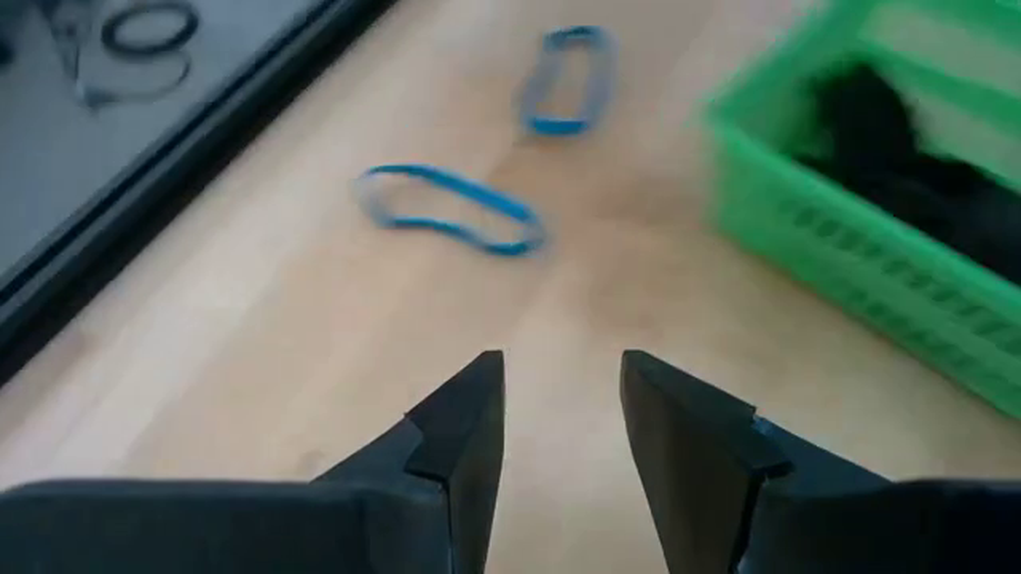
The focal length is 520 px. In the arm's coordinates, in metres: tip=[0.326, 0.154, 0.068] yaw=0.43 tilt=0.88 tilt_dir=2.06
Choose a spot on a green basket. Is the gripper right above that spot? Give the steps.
Green basket: at (942, 45)
Spot straight below the gripper: (561, 459)
Gap right in the image ≈ 0.146 m
Gap up in the image ≈ 0.136 m
Image right, in the arm's axes = (cos(yaw), sin(yaw)) = (cos(0.43), sin(0.43)) = (0.909, 0.417)
Image up, in the arm's axes = (-sin(yaw), cos(yaw)) = (-0.417, 0.909)
Move = gap right * image right + gap up * image up = 0.146 * (0.909, 0.417) + 0.136 * (-0.417, 0.909) = (0.076, 0.185) m
Target = tip + move = (0.326, 0.154) + (0.076, 0.185) = (0.402, 0.339) m
Length of the move = sqrt(0.076^2 + 0.185^2) = 0.200 m
Lined up (within 0.02 m)? 0.200 >= 0.02, so no
